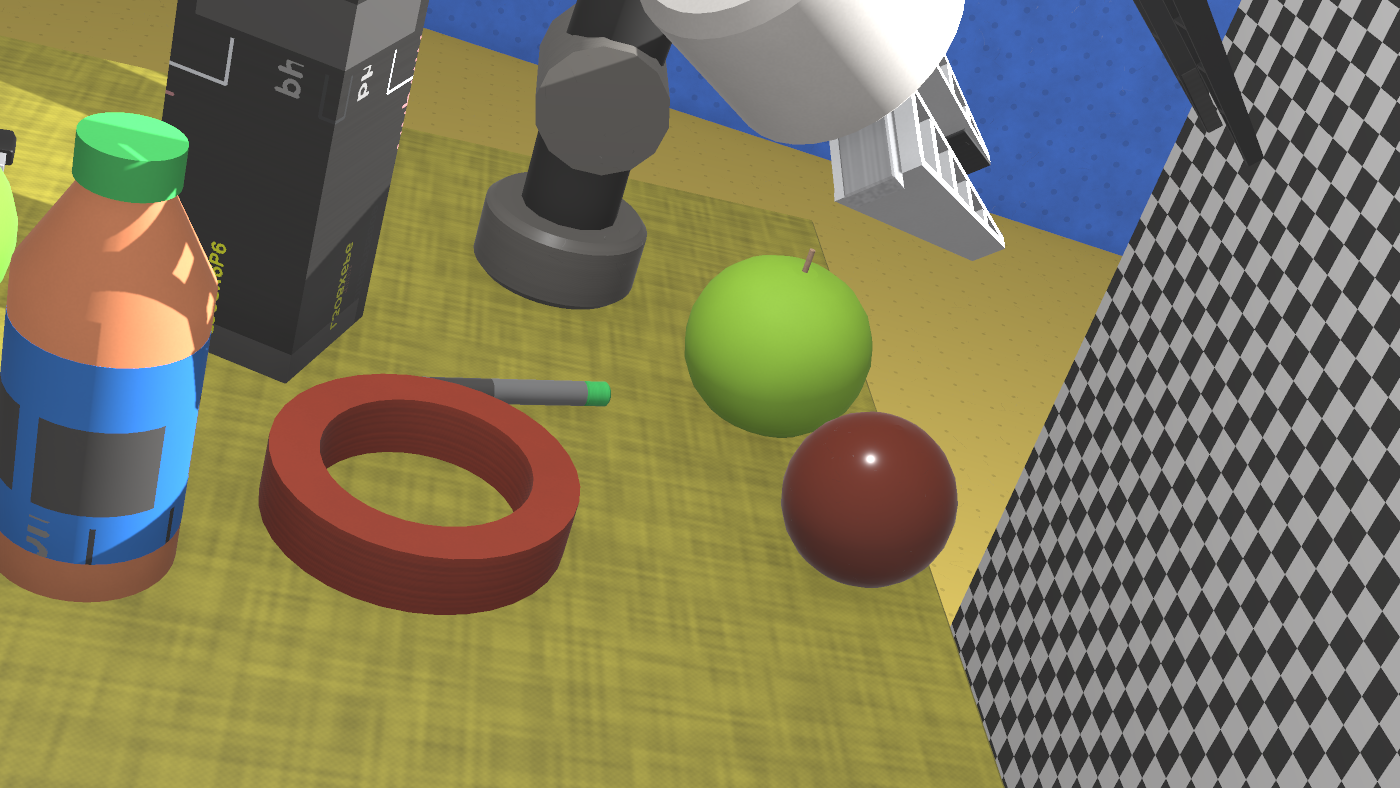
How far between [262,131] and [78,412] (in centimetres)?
15.9

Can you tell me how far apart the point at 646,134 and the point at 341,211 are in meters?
0.152

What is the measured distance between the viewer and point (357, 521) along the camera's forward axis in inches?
21.37

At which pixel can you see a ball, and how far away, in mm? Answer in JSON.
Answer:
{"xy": [869, 499], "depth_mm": 594}

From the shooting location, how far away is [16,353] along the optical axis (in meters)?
0.472

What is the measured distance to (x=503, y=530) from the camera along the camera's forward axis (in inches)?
22.10

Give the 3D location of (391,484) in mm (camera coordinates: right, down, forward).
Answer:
(-113, 33, 606)

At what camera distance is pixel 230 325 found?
0.636 m

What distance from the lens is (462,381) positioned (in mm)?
660

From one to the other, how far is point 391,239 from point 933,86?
1.222 ft

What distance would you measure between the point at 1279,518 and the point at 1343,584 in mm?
61

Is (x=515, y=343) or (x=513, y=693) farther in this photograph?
(x=515, y=343)

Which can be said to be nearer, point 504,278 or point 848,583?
point 848,583

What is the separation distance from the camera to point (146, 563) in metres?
0.516

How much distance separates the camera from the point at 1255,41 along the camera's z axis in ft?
2.865

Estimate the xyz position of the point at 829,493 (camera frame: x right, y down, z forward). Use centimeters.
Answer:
(4.7, 3.6, 59.9)

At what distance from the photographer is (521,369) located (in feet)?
2.302

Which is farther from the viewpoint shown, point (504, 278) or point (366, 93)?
point (504, 278)
